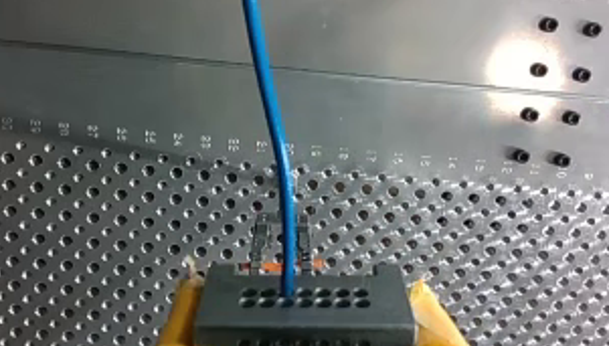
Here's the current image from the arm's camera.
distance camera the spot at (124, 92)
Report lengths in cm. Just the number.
42.9
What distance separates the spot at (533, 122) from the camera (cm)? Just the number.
43.8
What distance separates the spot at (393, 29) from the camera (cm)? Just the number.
42.3
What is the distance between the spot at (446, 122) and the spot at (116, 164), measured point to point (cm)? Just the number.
23.9
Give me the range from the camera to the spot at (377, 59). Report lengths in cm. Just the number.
42.8
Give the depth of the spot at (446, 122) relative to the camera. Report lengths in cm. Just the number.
43.9
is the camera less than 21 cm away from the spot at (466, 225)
No.
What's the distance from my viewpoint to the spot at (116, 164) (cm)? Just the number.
44.2
